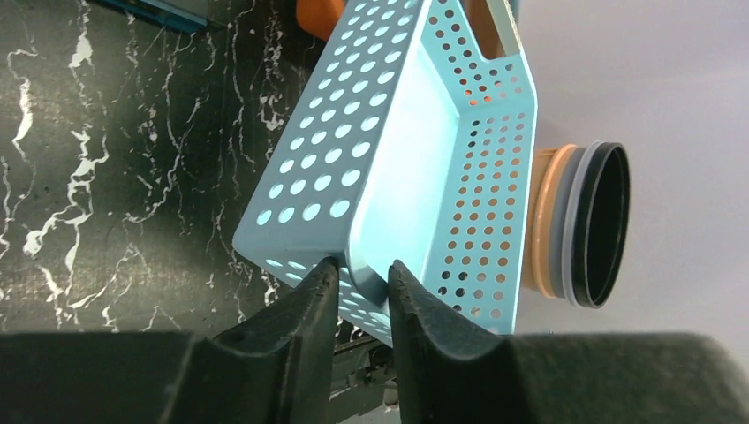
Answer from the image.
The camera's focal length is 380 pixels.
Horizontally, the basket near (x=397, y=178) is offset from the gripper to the right.
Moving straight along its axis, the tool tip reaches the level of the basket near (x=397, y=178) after 13.2 centimetres.
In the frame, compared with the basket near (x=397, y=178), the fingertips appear lower.
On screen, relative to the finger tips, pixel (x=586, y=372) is lower.
